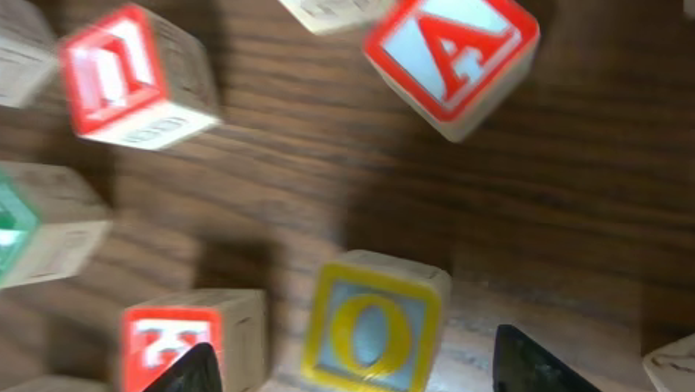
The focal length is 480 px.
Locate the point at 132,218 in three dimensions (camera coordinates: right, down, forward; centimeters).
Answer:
(-7.5, 0.8, 16.4)

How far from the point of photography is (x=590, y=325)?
0.124 meters

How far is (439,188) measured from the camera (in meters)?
0.136

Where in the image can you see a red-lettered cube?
(179, 345)

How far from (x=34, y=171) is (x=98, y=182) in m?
0.021

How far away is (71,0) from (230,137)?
8.6 centimetres

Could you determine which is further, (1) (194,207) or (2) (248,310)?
(1) (194,207)

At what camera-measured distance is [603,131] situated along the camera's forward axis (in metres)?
0.125

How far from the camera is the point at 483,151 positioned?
133mm

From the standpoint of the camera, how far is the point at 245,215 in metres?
0.152

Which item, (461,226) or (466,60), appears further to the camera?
(461,226)

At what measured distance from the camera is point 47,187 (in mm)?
152

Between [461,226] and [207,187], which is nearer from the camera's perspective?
[461,226]

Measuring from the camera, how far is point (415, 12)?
0.357 ft

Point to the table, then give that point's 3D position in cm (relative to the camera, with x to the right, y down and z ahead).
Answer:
[581, 193], at (6.2, -0.1, 12.6)

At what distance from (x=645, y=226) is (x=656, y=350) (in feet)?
0.102

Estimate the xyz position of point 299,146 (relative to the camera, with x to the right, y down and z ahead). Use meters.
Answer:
(-0.015, -0.015, 0.148)

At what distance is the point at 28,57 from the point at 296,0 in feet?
0.347

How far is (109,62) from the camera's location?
0.132 metres
